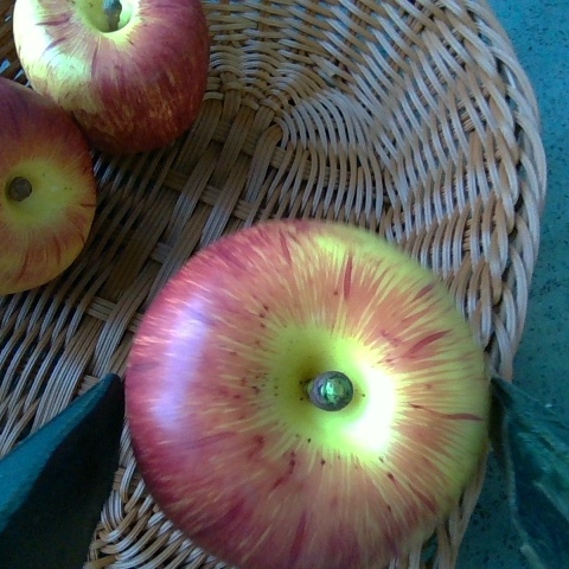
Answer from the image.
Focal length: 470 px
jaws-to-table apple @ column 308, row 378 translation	Right 0.0 inches; up 0.6 inches; back 0.6 inches.
